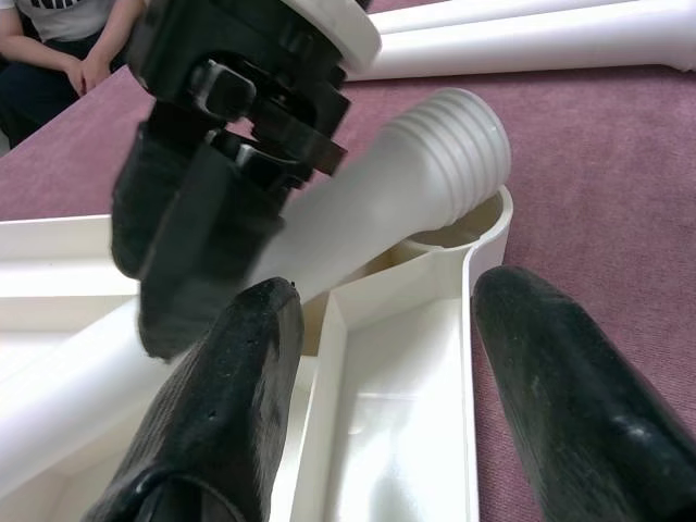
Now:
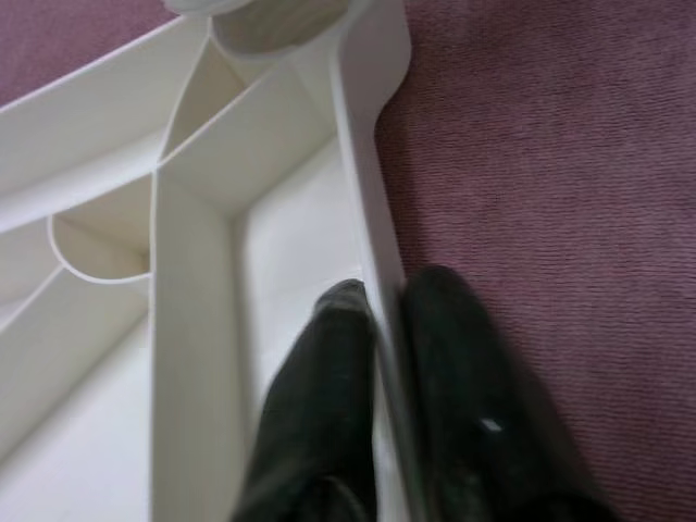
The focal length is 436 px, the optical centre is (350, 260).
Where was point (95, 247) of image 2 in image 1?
hidden
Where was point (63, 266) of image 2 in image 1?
hidden
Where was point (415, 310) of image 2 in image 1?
on the gripper
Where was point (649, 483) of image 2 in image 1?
out of view
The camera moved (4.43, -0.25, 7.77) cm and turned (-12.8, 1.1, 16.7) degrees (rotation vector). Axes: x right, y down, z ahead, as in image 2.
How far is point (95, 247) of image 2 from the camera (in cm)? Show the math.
Match in image 1: hidden, so can't triangulate
Depth by eye ≈ 14.8 cm
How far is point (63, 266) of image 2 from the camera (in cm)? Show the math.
Match in image 1: hidden, so can't triangulate
Depth by eye ≈ 13.7 cm
